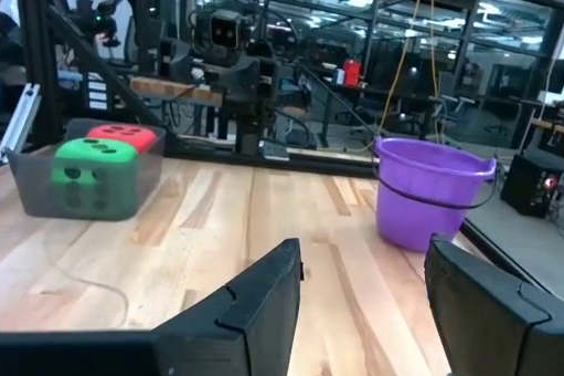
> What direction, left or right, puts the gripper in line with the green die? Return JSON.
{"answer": "left"}
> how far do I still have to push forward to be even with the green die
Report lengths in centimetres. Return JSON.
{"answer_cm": 30.8}
